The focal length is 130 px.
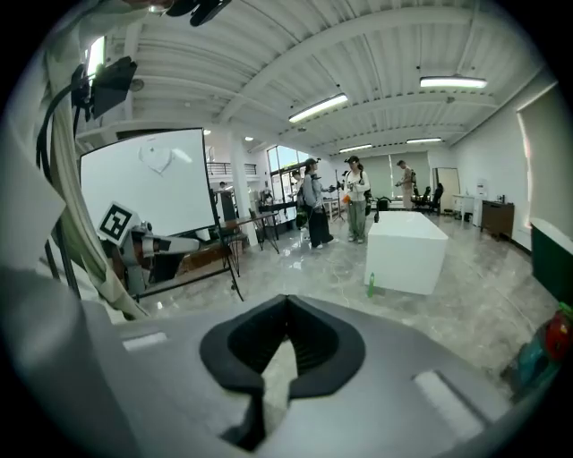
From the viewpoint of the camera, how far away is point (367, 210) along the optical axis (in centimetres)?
232.6

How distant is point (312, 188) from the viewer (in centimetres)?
212.8

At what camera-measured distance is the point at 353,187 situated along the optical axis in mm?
2159

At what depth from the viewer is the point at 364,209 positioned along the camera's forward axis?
2.253 m

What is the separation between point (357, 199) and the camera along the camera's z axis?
2.216m
